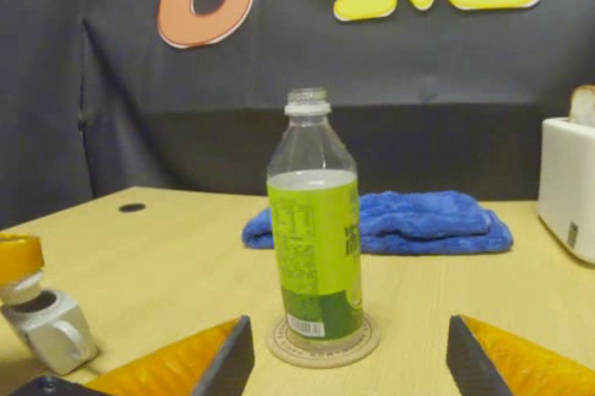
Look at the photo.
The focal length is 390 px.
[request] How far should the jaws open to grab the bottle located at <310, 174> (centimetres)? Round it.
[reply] I'd estimate 6 centimetres.
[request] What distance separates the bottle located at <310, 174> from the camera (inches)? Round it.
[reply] Roughly 9 inches from the viewpoint.
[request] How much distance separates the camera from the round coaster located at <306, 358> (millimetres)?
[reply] Roughly 248 millimetres from the viewpoint.
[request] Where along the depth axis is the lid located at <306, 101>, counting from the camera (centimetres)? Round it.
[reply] It's about 25 centimetres away.
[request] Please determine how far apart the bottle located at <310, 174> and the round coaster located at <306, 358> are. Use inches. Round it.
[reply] They're about 6 inches apart.
